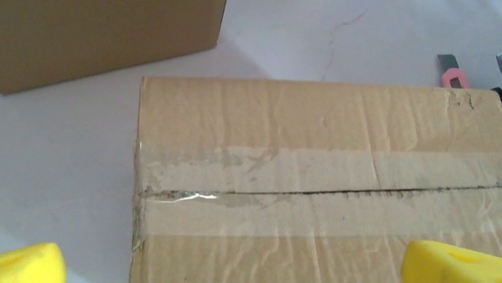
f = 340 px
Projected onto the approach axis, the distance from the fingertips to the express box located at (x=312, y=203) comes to seven centimetres.
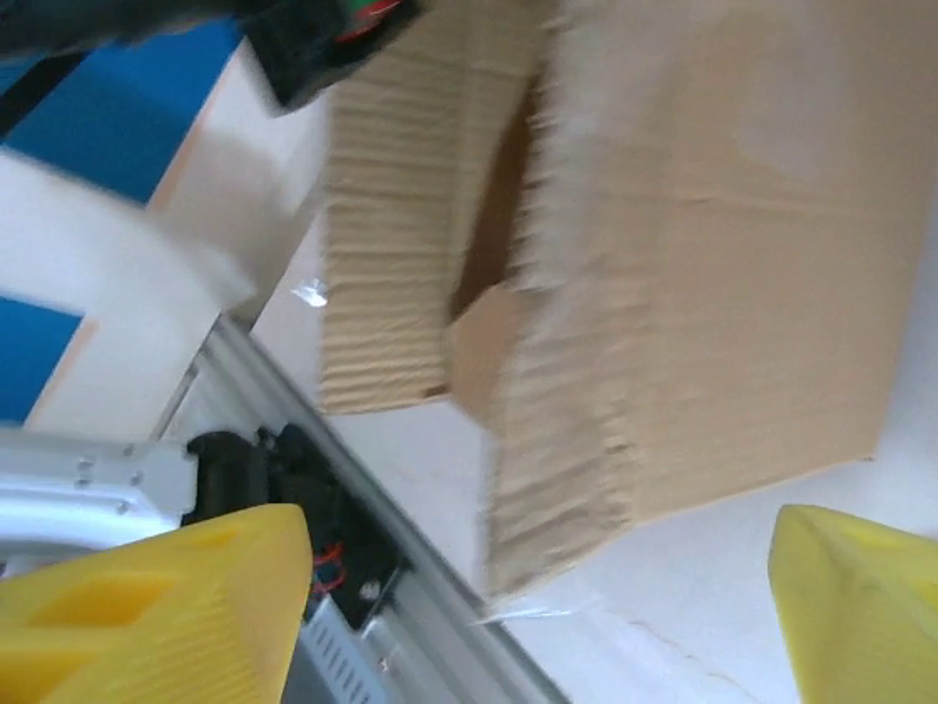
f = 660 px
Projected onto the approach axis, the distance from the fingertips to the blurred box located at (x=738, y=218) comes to twelve centimetres.
